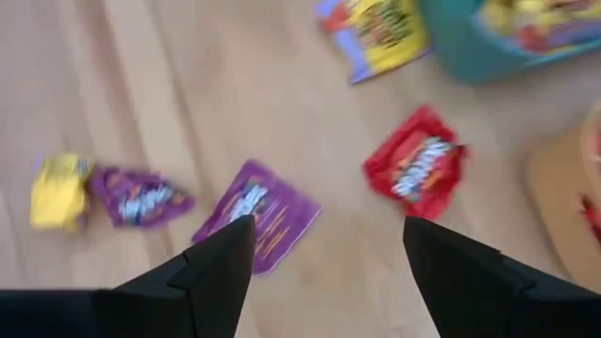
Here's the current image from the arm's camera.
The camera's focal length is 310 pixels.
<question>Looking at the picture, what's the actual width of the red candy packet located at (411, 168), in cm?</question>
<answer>That'd be about 6.4 centimeters.</answer>
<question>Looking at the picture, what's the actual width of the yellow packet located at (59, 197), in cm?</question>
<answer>That'd be about 4.3 centimeters.</answer>
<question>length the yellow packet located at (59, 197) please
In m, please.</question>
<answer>Maybe 0.061 meters.</answer>
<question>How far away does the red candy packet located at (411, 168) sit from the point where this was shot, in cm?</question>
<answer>It's 23.4 centimeters away.</answer>
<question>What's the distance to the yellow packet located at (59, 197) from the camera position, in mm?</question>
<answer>240 millimeters from the camera.</answer>
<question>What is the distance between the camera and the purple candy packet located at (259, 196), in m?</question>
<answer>Somewhere near 0.248 meters.</answer>
